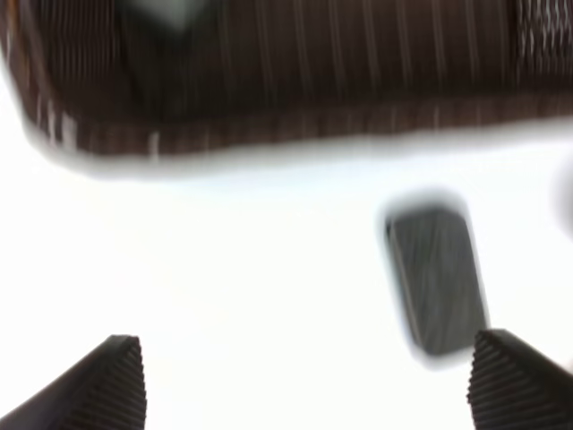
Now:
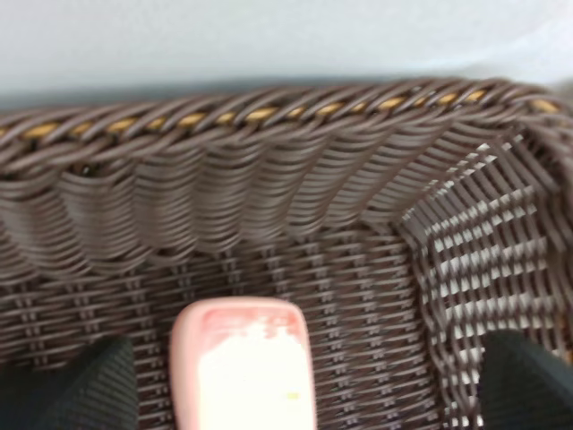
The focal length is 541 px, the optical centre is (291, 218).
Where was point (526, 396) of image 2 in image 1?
on the gripper
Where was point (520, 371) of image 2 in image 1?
on the gripper
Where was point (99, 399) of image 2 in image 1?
on the gripper
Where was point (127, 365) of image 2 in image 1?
on the gripper
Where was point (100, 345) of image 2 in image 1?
on the gripper
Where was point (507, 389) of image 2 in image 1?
on the gripper
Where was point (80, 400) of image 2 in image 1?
on the gripper
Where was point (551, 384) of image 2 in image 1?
on the gripper
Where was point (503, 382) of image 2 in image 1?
on the gripper
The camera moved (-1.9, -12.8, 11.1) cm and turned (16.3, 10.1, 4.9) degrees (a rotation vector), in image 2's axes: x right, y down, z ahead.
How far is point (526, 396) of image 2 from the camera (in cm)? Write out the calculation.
In image 1: it moves with the camera, so can't triangulate
Depth by eye ≈ 10.0 cm
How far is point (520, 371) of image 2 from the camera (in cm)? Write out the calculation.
In image 1: it moves with the camera, so can't triangulate
Depth by eye ≈ 10.2 cm
